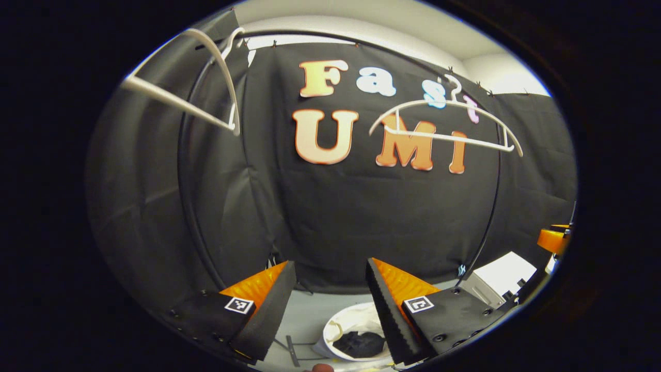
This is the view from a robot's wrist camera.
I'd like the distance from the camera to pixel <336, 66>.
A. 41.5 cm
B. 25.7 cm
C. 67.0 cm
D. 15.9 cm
C
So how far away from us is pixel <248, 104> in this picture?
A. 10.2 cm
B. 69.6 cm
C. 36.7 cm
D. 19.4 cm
B
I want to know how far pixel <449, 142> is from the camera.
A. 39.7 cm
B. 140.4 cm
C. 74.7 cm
C
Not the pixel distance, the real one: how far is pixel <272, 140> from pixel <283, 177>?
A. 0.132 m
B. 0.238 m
B
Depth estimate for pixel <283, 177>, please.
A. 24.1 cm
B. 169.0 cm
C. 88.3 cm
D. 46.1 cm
C
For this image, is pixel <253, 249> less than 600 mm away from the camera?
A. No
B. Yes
A
